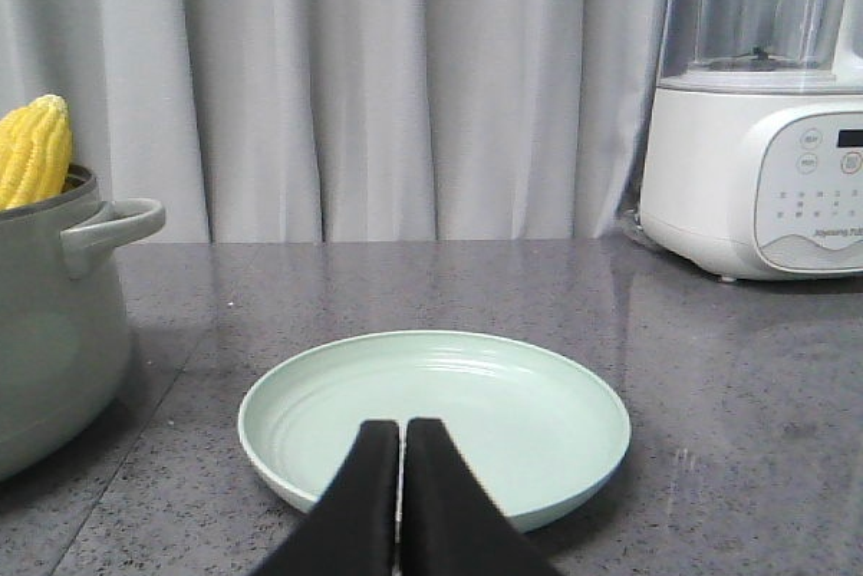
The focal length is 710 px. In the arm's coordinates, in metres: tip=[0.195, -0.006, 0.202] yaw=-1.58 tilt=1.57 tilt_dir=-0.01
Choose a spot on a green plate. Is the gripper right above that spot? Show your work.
Green plate: at (519, 404)
Spot straight below the gripper: below the image
Gap right in the image ≈ 0.073 m
Gap up in the image ≈ 0.257 m
Image right, in the arm's axes = (cos(yaw), sin(yaw)) = (cos(-1.58), sin(-1.58)) = (-0.009, -1.000)
Image up, in the arm's axes = (-sin(yaw), cos(yaw)) = (1.000, -0.009)
Move = gap right · image right + gap up · image up = 0.073 · (-0.009, -1.000) + 0.257 · (1.000, -0.009) = (0.256, -0.075) m
Target = tip + move = (0.195, -0.006) + (0.256, -0.075) = (0.451, -0.081) m
Length of the move = √(0.256² + (-0.075)²) = 0.267 m
Lined up (within 0.02 m)? 0.267 ≥ 0.02, so no
